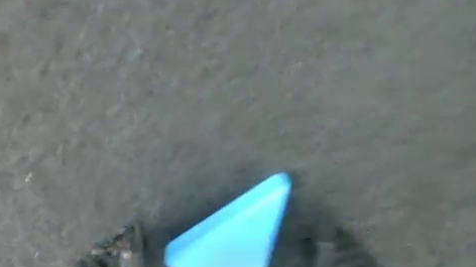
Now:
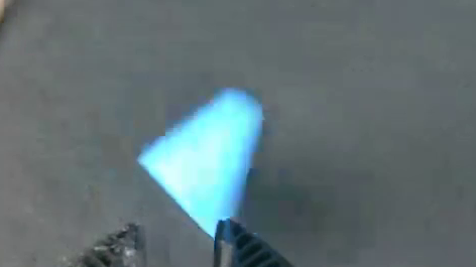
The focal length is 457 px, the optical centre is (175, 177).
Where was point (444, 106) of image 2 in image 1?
out of view
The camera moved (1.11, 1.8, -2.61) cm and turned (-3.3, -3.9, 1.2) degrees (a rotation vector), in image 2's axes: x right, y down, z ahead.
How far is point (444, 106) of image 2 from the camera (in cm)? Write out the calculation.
In image 1: out of view, so can't triangulate
Depth by eye ≈ 13.5 cm
